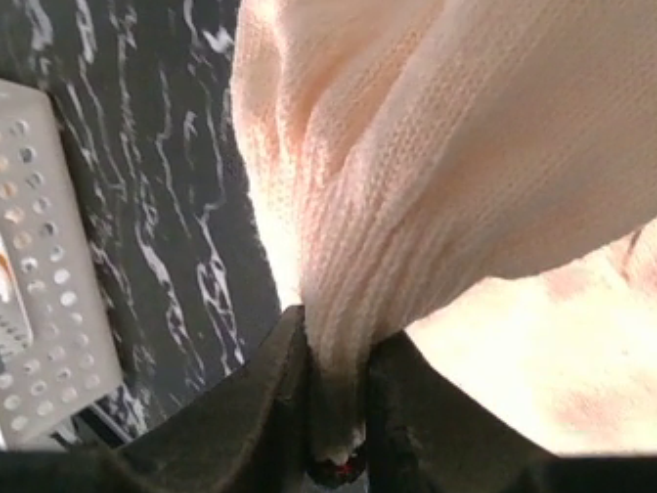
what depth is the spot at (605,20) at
approx. 105 millimetres
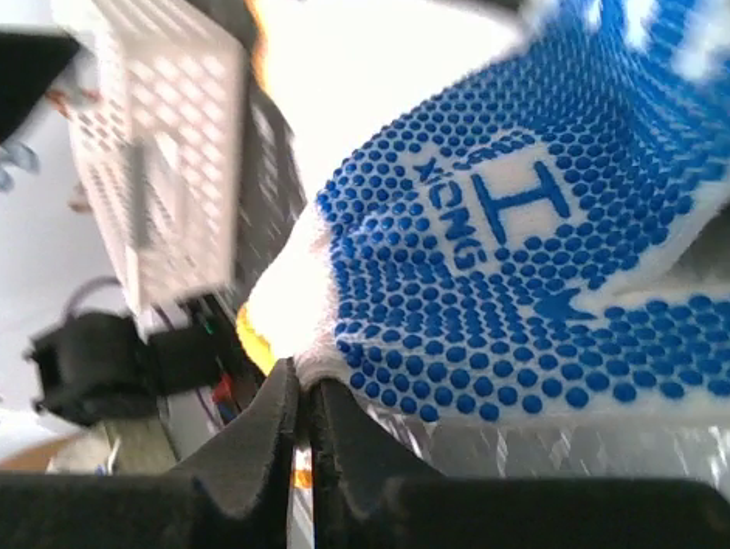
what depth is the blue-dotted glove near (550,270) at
approx. 141 millimetres
